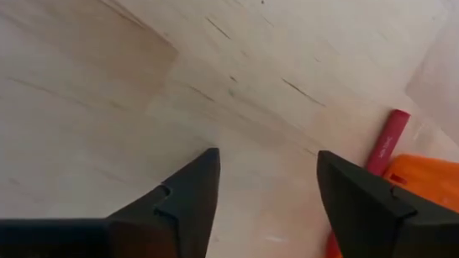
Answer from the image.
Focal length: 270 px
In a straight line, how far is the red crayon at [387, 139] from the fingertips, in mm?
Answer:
64
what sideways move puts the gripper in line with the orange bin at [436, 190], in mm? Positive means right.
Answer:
73
